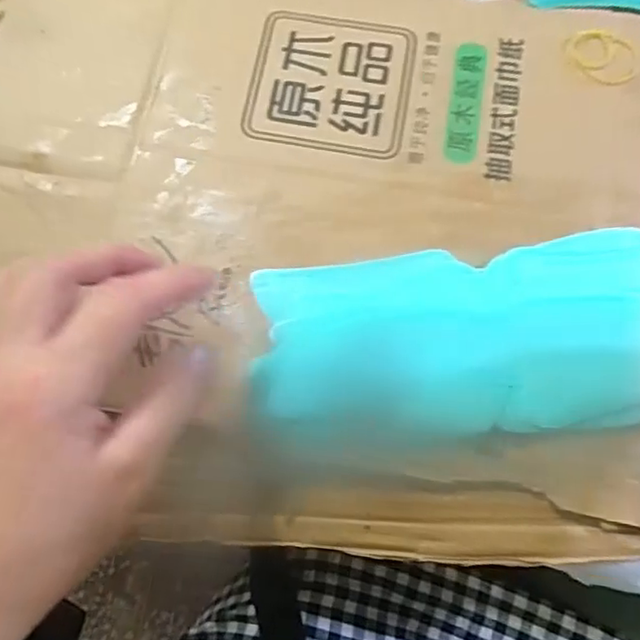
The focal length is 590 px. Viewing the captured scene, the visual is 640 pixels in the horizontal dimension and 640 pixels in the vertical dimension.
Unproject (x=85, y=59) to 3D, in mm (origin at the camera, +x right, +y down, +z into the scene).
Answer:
(-135, -151, 332)

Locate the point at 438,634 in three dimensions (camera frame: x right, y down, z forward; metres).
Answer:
(0.082, 0.219, 0.414)

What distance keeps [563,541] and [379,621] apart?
0.560 feet

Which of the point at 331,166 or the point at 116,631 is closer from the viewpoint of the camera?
the point at 331,166

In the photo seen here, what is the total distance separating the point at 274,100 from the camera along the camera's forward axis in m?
0.33

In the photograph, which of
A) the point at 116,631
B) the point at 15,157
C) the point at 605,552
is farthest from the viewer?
the point at 116,631

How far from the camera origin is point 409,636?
1.342 feet

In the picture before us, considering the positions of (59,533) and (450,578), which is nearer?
(59,533)

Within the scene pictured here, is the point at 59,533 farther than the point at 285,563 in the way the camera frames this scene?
No

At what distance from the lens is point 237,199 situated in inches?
12.42

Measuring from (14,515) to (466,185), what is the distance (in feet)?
0.87

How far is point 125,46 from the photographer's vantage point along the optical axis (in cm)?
33.8

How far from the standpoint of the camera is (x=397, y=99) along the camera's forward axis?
335 millimetres

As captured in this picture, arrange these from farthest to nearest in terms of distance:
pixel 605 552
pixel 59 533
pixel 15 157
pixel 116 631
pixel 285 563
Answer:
pixel 116 631
pixel 285 563
pixel 15 157
pixel 605 552
pixel 59 533

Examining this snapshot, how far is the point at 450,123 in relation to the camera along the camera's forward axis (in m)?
0.33

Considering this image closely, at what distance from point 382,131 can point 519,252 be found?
100mm

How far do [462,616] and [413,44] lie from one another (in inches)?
14.73

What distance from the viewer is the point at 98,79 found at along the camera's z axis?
330 mm

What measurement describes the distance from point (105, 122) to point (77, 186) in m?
0.04

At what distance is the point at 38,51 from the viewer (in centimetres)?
33.2

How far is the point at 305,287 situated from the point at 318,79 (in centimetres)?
12.6

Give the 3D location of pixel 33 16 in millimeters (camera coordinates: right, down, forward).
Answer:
(-169, -179, 337)

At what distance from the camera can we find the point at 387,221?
12.58 inches
